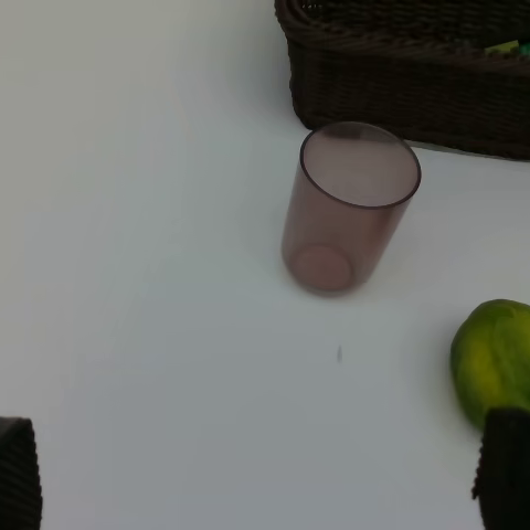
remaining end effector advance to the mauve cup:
0.237 m
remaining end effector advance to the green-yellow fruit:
0.210 m
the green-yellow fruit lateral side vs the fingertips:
right
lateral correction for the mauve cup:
right
